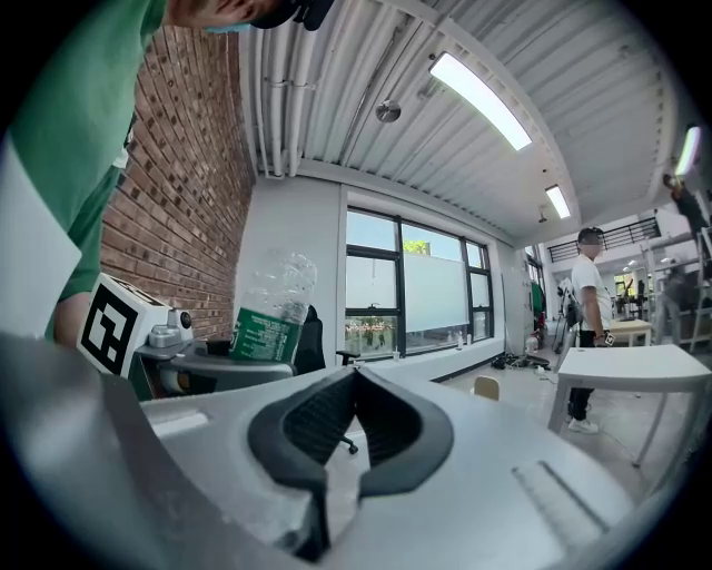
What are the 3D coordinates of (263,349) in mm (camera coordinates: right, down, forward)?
(-79, 55, 127)

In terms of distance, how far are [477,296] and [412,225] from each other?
2104 mm

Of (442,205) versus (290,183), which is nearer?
(290,183)

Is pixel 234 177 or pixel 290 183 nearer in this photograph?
pixel 234 177

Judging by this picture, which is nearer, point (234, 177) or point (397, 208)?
point (234, 177)

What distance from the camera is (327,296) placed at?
177.1 centimetres

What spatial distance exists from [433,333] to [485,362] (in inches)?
52.56

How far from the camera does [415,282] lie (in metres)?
2.574

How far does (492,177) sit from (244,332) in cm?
306.1

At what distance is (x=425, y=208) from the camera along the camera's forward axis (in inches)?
96.33

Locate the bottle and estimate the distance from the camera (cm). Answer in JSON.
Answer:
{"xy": [272, 310], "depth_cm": 13.7}

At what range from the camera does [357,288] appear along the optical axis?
7.268 feet

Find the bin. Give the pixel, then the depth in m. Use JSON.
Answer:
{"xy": [485, 387], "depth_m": 0.850}

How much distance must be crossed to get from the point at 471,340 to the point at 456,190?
8.734ft

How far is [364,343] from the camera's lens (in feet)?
7.134

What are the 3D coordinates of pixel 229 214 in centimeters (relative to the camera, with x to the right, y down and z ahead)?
(-105.4, -58.8, 115.3)

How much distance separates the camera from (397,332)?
2.336 meters

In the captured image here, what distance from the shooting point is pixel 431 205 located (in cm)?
237.4

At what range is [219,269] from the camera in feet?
3.649
